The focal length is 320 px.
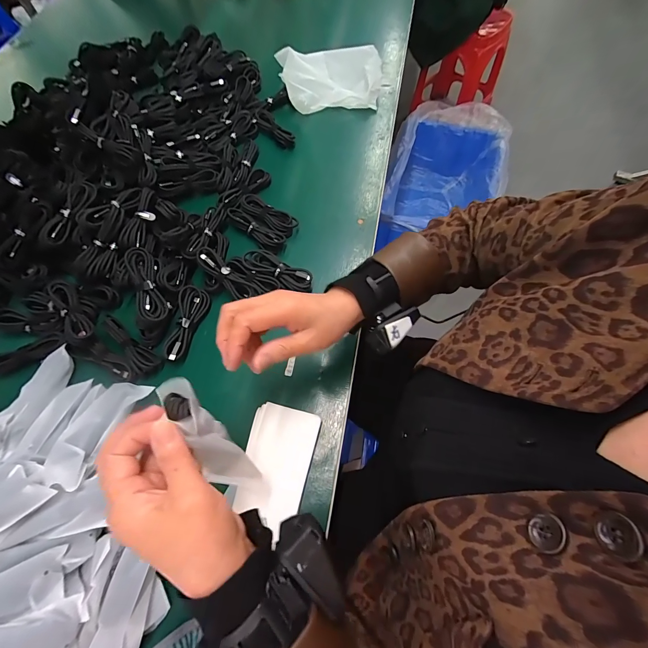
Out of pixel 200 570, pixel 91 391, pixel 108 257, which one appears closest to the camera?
pixel 200 570

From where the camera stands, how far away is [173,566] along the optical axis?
0.604ft

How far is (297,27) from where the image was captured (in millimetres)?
896

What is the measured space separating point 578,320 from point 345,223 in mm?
387

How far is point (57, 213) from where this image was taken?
1.520ft

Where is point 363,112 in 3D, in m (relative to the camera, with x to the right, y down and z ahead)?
(0.081, -0.433, 0.647)

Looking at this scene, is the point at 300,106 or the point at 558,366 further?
the point at 300,106

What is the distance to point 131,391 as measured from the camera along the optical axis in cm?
40.4

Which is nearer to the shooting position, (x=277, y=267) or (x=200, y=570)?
(x=200, y=570)

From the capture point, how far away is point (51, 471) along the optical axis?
31.7 centimetres

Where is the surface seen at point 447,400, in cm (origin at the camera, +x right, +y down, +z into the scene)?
(10.3, 6.4, 26.4)

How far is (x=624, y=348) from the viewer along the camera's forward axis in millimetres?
177

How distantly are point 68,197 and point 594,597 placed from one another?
0.670 meters

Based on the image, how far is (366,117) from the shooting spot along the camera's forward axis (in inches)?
25.44

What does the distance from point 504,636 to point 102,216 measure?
0.619 meters

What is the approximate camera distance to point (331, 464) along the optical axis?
37.7 centimetres

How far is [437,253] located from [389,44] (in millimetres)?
692

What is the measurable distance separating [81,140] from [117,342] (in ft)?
1.080

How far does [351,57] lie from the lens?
2.153ft

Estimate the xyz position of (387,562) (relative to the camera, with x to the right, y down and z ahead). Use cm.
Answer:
(6.5, 24.6, 32.5)

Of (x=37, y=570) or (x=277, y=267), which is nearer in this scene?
(x=37, y=570)

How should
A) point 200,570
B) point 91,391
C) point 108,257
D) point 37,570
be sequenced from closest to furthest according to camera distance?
point 200,570, point 37,570, point 91,391, point 108,257

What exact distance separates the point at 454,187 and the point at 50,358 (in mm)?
1615
